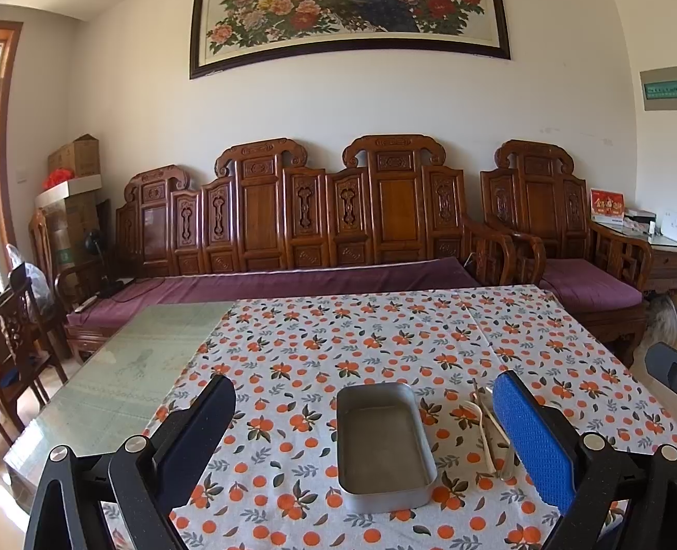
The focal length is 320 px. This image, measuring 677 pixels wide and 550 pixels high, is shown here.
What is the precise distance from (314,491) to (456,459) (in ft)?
0.685

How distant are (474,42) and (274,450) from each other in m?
1.938

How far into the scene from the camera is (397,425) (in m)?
0.464

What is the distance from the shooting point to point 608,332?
964 millimetres

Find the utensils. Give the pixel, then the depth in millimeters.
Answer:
(485, 445), 388 millimeters

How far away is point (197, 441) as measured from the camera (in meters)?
0.083

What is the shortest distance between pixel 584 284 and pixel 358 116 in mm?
1354

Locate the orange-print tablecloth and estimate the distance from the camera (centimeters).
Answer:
(365, 328), 77.4 centimeters

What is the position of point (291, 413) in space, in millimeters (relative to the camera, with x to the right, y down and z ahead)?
(-86, 240, 517)

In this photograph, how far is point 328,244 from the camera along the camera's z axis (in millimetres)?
1592

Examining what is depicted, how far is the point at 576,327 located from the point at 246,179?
159.4cm

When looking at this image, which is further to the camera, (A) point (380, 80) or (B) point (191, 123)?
(B) point (191, 123)

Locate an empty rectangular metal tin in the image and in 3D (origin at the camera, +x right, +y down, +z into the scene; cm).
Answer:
(386, 444), at (6.8, 25.7, 42.9)

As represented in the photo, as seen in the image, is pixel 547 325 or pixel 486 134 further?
pixel 486 134

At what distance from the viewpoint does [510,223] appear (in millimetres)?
1490

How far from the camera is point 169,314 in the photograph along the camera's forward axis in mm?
941

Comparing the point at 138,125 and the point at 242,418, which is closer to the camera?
the point at 242,418

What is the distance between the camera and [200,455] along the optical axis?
82 mm

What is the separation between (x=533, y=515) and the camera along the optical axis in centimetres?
25.9

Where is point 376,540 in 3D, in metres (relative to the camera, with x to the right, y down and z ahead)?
(0.038, 0.316, 0.279)
